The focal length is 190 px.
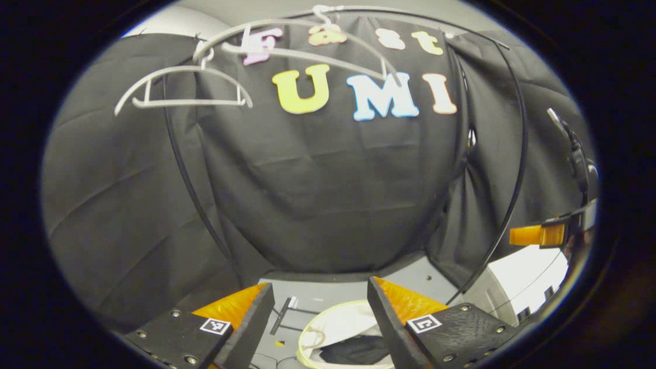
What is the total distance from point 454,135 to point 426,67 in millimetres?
467

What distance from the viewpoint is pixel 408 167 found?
3.082 ft

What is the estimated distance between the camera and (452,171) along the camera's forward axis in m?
0.985

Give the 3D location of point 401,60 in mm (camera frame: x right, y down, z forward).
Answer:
(410, -775, 746)

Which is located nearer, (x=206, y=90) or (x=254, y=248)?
(x=206, y=90)

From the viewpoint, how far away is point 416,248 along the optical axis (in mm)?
1182

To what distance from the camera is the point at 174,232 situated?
64.2 centimetres

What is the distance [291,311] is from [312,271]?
0.371 meters

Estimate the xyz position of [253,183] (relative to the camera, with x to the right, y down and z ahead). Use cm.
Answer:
(-41.3, -1.2, 98.3)

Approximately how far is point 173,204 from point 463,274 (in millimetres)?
1760

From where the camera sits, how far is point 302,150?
93.7cm

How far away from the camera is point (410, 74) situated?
0.770 metres

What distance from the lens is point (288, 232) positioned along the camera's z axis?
42.51 inches

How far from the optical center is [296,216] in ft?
3.421

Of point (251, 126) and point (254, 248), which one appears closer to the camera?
point (251, 126)

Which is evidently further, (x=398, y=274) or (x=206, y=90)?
(x=398, y=274)

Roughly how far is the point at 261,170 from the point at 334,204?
1.468 ft
